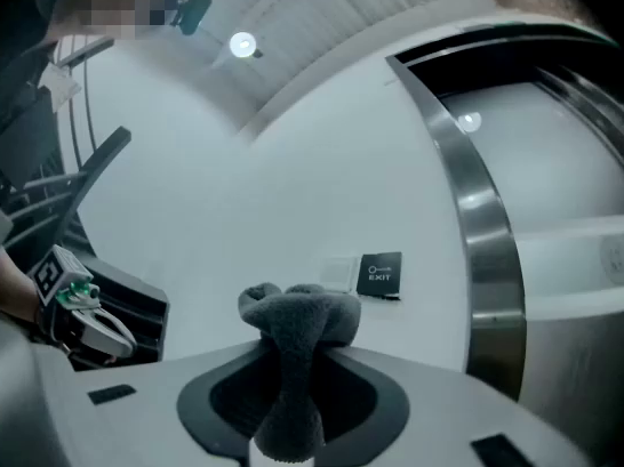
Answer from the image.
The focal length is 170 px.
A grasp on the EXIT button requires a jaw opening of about 7.7 cm.
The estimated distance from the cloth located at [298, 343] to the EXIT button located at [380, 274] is 26.3 cm.
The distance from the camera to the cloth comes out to 8.6 cm.
